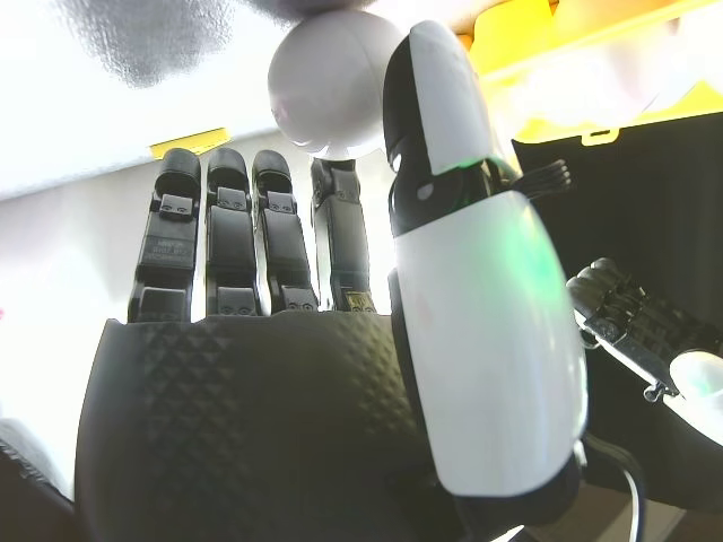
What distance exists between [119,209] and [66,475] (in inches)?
10.67

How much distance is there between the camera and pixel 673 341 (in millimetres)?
263

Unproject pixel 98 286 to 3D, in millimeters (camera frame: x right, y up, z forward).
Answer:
(-251, -5, 329)

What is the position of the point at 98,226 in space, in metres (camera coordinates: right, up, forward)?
(-0.246, 0.051, 0.322)

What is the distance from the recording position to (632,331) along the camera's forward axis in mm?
267

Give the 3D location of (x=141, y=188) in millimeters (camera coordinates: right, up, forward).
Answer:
(-212, 89, 334)

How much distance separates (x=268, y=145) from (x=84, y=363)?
0.282m

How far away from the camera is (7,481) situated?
33.0cm

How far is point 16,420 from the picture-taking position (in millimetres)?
319

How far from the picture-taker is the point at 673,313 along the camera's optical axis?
277mm

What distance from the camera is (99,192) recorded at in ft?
1.042

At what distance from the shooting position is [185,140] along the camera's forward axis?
25.9cm

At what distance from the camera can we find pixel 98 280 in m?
0.329

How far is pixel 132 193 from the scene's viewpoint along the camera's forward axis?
33.1 centimetres
